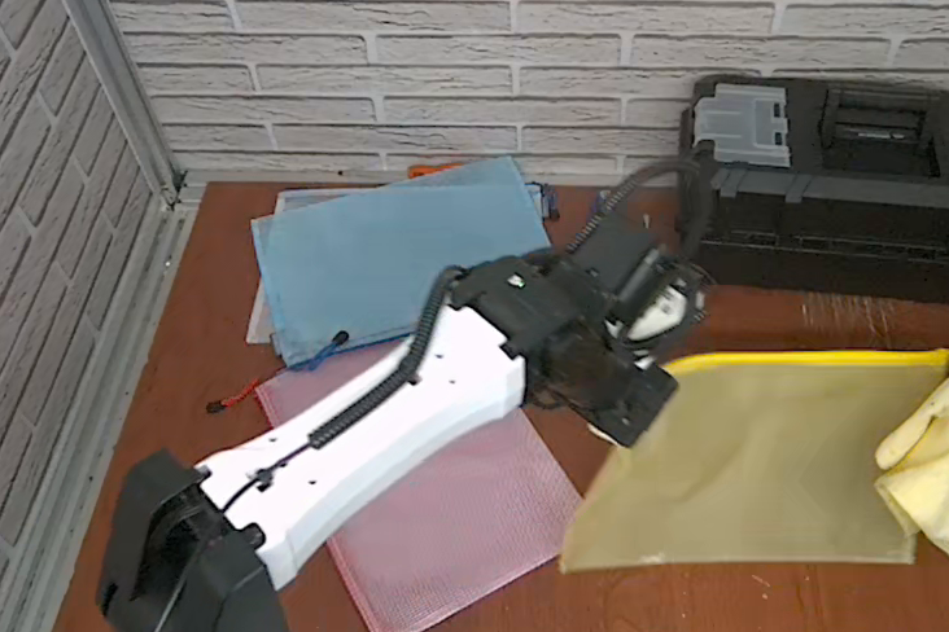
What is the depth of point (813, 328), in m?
1.085
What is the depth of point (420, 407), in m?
0.510
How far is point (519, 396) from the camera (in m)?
0.550
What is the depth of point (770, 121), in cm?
105.5
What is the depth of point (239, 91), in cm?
117.1
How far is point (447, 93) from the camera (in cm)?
116.3
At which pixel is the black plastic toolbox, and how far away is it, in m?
(891, 191), 0.990 m
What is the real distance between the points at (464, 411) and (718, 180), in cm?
53.9
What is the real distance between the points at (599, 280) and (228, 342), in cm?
63.3
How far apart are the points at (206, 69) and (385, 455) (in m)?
0.805
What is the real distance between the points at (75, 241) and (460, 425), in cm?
72.7
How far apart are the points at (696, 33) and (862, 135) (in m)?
0.225
